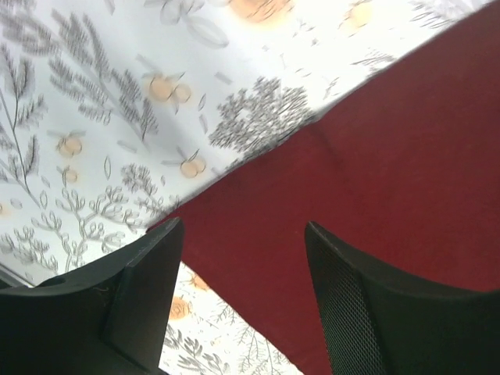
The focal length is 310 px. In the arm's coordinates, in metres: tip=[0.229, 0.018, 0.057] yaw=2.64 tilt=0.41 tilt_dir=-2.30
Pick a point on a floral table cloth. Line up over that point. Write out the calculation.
Floral table cloth: at (136, 101)
Spot straight below the gripper: (234, 185)
Offset right in the image ≈ -0.051 m
Offset up in the image ≈ 0.052 m
Image right, in the arm's axes = (cos(yaw), sin(yaw)) = (cos(2.64), sin(2.64)) = (-0.877, 0.481)
Image up, in the arm's axes = (-sin(yaw), cos(yaw)) = (-0.481, -0.877)
Move = offset right × image right + offset up × image up = -0.051 × (-0.877, 0.481) + 0.052 × (-0.481, -0.877) = (0.020, -0.070) m
Goal = tip + move = (0.229, 0.018) + (0.020, -0.070) = (0.249, -0.052) m
Length of the move = √(0.020² + (-0.070)²) = 0.073 m
Lined up to begin with (within 0.02 m)? 0.073 ≥ 0.02, so no
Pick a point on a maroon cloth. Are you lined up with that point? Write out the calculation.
Maroon cloth: at (396, 171)
Spot straight below the gripper: (234, 185)
Offset right in the image ≈ 0.102 m
Offset up in the image ≈ 0.008 m
Image right, in the arm's axes = (cos(yaw), sin(yaw)) = (cos(2.64), sin(2.64)) = (-0.877, 0.481)
Image up, in the arm's axes = (-sin(yaw), cos(yaw)) = (-0.481, -0.877)
Move = offset right × image right + offset up × image up = 0.102 × (-0.877, 0.481) + 0.008 × (-0.481, -0.877) = (-0.093, 0.042) m
Goal = tip + move = (0.229, 0.018) + (-0.093, 0.042) = (0.136, 0.060) m
Length of the move = √((-0.093)² + 0.042²) = 0.102 m
Lined up (within 0.02 m)? 0.102 ≥ 0.02, so no
